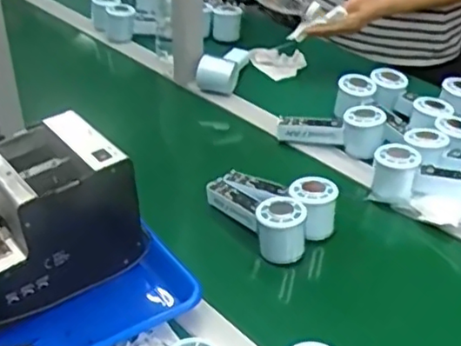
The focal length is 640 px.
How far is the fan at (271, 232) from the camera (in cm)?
76.9
